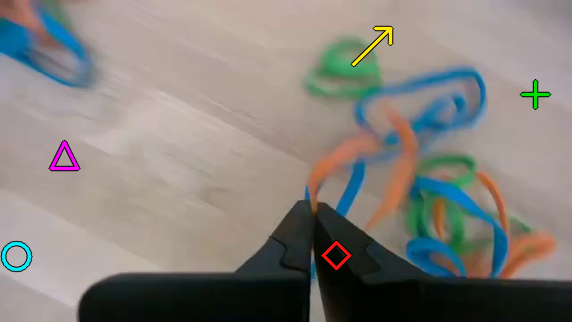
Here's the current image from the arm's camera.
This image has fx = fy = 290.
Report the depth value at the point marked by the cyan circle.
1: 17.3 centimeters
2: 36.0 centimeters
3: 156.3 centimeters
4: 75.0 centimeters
1
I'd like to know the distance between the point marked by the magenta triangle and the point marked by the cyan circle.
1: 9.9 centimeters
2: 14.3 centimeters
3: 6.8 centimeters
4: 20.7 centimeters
3
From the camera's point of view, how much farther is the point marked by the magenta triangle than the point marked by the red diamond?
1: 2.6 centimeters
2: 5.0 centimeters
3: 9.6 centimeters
3
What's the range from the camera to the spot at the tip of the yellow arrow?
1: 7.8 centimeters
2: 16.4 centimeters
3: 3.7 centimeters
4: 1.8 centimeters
2
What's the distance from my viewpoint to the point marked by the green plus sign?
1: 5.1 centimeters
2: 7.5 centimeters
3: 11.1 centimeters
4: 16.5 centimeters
4
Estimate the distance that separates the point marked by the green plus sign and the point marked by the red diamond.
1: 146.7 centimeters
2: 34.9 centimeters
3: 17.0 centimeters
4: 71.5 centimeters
3
